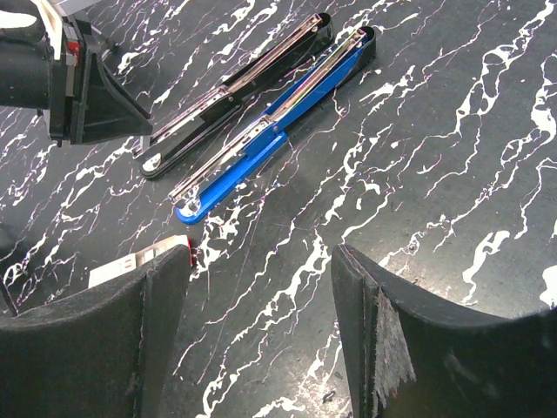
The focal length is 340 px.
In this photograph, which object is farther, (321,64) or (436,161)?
(321,64)

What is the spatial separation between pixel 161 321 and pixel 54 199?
483 mm

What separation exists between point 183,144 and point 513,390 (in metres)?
0.413

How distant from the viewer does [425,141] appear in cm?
32.1

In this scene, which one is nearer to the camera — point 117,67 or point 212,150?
point 212,150

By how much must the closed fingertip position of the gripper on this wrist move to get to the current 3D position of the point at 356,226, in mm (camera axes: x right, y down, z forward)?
(80, -3, 170)

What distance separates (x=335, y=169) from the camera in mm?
346

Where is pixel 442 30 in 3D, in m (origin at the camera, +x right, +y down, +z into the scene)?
(0.169, -0.189, 0.351)

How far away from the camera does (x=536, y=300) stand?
0.828 feet

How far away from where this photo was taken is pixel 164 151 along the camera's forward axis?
0.414 m

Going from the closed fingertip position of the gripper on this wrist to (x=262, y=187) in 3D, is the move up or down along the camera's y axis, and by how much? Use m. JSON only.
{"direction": "up", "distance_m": 0.043}

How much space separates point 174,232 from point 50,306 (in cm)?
32.2

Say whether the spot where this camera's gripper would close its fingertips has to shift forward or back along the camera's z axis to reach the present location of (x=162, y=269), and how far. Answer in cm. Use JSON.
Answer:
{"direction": "back", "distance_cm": 3.9}

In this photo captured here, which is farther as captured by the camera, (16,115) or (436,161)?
(16,115)

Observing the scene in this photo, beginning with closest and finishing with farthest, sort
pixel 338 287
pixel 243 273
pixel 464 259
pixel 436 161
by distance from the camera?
1. pixel 338 287
2. pixel 464 259
3. pixel 436 161
4. pixel 243 273

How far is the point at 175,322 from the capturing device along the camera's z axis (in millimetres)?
125

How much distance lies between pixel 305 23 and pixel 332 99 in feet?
0.308

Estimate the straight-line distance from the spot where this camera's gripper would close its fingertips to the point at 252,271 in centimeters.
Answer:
20.0

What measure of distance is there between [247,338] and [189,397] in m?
0.081

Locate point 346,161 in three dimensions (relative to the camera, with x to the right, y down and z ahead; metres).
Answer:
(0.068, -0.051, 0.344)

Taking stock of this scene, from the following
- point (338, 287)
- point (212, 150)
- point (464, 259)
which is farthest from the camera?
point (212, 150)

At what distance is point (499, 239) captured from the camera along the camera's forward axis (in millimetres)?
273

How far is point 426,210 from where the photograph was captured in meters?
0.301

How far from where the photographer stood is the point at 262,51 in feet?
1.420

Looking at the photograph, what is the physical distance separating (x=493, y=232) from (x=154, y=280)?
27.5 cm

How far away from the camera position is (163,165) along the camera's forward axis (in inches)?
16.71

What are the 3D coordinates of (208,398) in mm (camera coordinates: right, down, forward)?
(-66, 175, 319)
